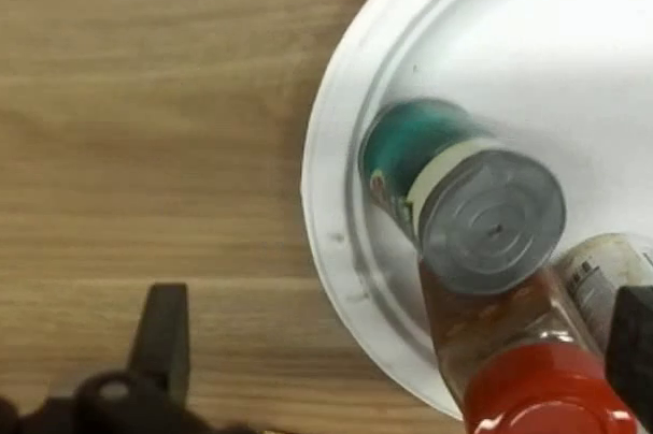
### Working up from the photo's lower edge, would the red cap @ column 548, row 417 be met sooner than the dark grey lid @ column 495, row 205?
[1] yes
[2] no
1

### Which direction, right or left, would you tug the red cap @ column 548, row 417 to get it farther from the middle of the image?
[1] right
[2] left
1

